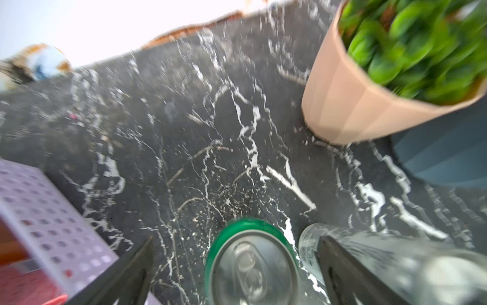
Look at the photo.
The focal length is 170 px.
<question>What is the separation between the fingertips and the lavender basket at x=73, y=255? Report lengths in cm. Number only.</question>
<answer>16.2</answer>
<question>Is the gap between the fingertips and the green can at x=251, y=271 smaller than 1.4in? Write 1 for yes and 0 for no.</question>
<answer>1</answer>
